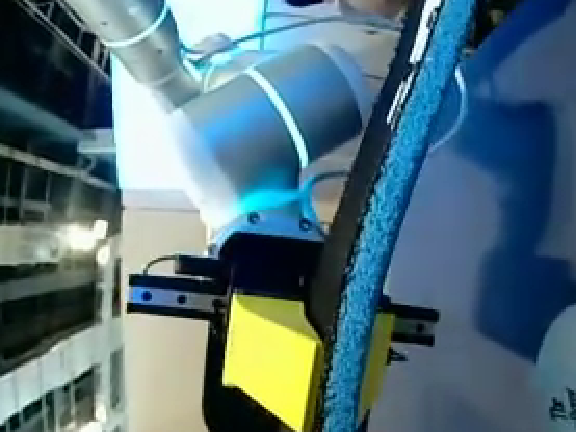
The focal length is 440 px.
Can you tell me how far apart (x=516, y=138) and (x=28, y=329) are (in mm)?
5941

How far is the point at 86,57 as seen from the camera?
567.2 cm

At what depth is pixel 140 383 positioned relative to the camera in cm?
245.1

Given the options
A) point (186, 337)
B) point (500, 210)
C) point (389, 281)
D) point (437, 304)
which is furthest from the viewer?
point (186, 337)

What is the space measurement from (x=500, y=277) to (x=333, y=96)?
0.280m

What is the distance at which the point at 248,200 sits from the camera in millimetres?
348

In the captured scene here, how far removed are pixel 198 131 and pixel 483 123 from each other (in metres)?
0.404

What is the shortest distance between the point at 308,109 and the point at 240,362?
25.3cm

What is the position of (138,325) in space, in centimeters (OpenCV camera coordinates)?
(-87.1, 59.8, 238.5)

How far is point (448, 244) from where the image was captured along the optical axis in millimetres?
637

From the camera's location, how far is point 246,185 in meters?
0.342

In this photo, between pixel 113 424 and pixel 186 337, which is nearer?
pixel 186 337

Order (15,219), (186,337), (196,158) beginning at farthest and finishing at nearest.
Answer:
(15,219)
(186,337)
(196,158)

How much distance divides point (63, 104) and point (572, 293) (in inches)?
242.76

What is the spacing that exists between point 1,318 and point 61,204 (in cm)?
185.9

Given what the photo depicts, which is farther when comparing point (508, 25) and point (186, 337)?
point (186, 337)

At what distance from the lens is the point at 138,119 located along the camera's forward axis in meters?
1.877

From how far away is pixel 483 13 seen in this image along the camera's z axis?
1.867 meters

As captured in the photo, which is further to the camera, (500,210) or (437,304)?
(437,304)

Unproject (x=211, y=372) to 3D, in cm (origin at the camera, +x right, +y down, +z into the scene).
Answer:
(-3.7, 7.3, 19.6)

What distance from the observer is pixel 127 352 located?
2.414 m

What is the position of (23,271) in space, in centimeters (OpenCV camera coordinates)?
(-338.8, 50.4, 492.4)

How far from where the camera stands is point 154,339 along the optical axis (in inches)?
94.37
